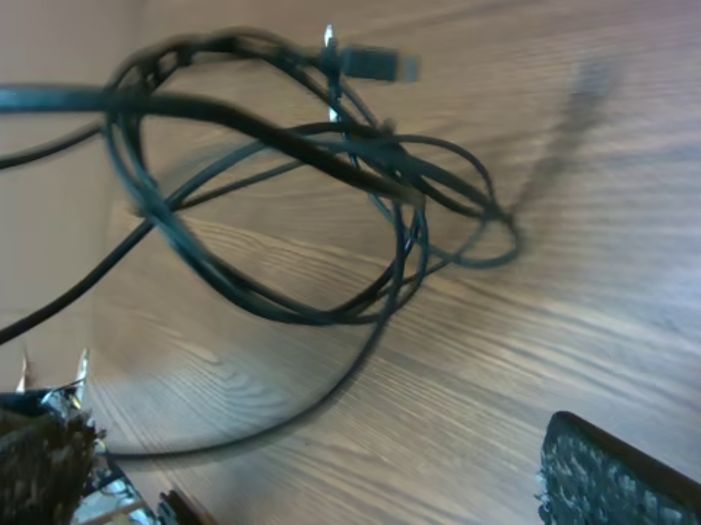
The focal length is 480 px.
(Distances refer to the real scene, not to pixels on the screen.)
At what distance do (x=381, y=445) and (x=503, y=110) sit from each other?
0.28m

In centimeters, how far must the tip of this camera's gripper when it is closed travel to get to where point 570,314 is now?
25.7

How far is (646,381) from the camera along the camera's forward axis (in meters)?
0.28

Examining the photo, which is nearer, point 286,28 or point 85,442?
point 85,442

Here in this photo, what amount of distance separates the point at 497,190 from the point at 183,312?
1.530 feet

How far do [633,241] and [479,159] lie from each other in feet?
0.39

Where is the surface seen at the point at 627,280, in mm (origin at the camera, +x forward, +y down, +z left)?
(288, 11, -163)

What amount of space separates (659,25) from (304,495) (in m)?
0.46

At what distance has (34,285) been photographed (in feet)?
2.65

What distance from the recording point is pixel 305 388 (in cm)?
46.5

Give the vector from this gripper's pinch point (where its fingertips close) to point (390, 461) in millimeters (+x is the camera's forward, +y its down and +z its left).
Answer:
(295, 129, -38)

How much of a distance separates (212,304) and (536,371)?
16.10 inches

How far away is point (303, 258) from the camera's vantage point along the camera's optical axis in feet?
1.59

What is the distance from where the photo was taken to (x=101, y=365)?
83.5cm

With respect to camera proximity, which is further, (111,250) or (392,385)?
(111,250)

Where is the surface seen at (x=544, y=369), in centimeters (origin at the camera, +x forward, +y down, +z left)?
(31.5, 7.0, -12.6)

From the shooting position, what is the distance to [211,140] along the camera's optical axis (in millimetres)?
634

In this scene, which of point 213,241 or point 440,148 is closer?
point 440,148

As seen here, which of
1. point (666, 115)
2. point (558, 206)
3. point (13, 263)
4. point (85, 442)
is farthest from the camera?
point (13, 263)

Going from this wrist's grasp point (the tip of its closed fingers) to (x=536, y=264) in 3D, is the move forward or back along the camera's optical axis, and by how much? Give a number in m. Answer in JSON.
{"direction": "forward", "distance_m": 0.230}

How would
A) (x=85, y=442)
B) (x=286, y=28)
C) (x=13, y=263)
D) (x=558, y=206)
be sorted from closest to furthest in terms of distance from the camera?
(x=85, y=442) < (x=558, y=206) < (x=286, y=28) < (x=13, y=263)

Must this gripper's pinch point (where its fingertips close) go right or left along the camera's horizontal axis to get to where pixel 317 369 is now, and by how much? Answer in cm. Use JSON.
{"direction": "left", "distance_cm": 2.7}

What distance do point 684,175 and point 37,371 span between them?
0.96 meters

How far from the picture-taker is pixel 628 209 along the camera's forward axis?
291mm

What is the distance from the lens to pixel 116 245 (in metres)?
0.84

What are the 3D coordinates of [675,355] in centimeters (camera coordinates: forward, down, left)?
(26.9, 5.1, -17.9)

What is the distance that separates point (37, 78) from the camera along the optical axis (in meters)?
0.77
